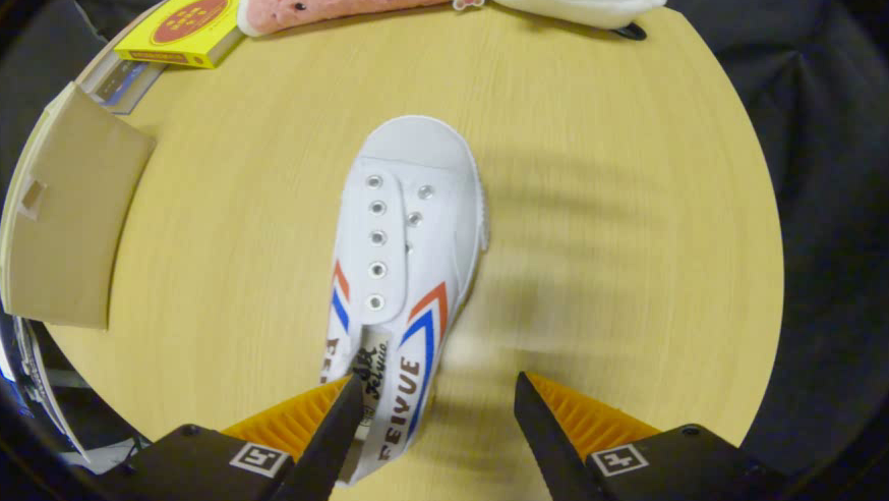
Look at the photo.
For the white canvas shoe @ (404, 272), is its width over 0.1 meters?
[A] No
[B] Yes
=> [A] No
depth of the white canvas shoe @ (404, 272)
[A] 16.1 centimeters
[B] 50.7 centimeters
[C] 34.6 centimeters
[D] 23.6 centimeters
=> [A] 16.1 centimeters
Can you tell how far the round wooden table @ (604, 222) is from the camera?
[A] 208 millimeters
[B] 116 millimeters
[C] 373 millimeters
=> [A] 208 millimeters
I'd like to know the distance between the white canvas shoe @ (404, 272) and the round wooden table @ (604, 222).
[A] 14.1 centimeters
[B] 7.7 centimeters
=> [A] 14.1 centimeters
